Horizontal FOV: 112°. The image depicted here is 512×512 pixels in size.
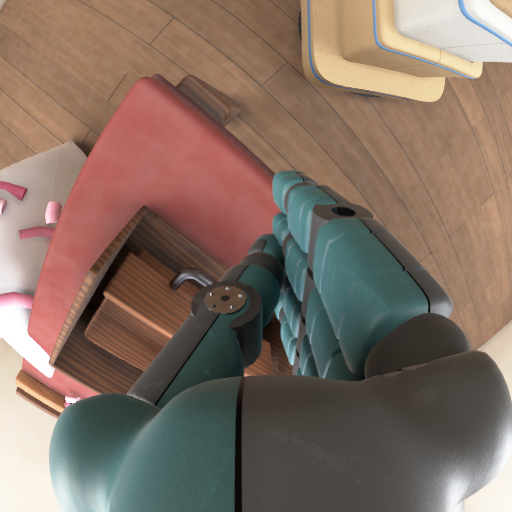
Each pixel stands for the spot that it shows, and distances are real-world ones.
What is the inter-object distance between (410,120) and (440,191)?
1.312 feet

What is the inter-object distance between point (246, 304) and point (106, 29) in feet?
3.934

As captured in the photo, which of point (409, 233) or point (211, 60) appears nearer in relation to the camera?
point (211, 60)

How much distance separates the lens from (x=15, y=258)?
1.402ft

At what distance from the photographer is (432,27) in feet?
0.894

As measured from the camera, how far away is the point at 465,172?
987mm

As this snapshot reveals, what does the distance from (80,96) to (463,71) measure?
131.5cm

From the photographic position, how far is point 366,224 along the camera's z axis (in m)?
0.083

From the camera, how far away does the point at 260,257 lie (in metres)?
0.146

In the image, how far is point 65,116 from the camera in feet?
2.646

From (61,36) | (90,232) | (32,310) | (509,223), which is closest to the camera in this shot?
(90,232)

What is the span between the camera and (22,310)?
1.418ft

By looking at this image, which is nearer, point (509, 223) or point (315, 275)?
point (315, 275)

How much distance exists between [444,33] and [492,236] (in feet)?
4.918

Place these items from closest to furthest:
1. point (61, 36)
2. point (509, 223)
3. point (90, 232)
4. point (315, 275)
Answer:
point (315, 275) → point (90, 232) → point (61, 36) → point (509, 223)

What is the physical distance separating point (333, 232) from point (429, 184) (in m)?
1.286

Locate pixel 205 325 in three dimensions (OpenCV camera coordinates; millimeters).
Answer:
(-20, 27, 99)

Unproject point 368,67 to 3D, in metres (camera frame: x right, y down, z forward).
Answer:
(0.353, -0.591, 0.622)

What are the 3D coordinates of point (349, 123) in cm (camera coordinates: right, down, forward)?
(36.8, -52.2, 89.9)

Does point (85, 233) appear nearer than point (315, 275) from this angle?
No

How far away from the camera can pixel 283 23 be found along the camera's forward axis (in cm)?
68.7

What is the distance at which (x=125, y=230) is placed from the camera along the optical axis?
0.238 metres

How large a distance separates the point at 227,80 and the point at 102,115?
1.719ft
